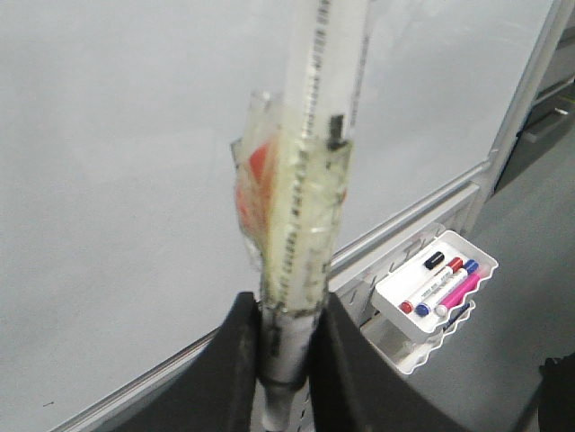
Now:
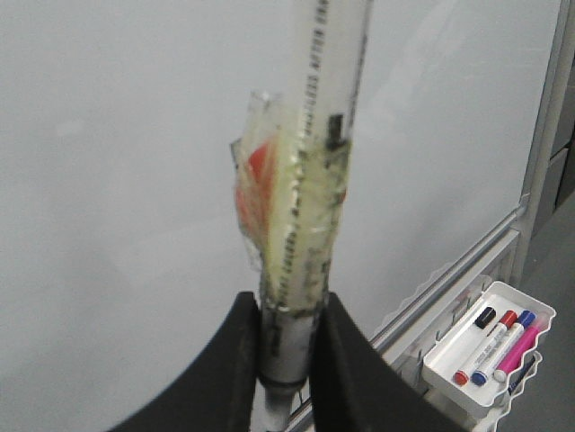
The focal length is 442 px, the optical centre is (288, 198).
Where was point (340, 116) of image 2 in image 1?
moved
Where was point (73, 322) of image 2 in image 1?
[98, 117]
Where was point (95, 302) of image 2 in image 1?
[123, 104]
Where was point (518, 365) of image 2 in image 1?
[460, 303]
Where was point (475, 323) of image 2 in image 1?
[425, 263]
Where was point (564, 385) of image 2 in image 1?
[474, 349]
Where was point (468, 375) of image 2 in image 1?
[414, 306]
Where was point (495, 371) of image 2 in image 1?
[438, 306]
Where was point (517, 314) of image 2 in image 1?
[464, 261]
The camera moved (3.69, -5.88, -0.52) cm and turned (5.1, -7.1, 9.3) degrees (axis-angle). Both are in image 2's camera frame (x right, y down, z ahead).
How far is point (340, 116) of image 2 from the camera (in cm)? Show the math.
Match in image 1: it moved, so can't triangulate
Depth by eye: about 8.5 cm
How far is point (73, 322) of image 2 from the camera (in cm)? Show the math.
Match in image 1: (98, 117)
Lens distortion: small
Without the rotation = (98, 117) rotated by (-5.1, 7.1, -9.3) degrees = (154, 185)
Parallax in y = 185 - 322 = -137 px
Pixels from centre = 185 - 198 = -13 px
Depth = (focal length * move down - pixels from centre * move ahead) / parallax = (442 * (-5.88) - (-13) * (-0.52)) / (-137) = (-2598.96 - 6.76) / (-137) = -2605.72 / (-137) = 19.0 cm
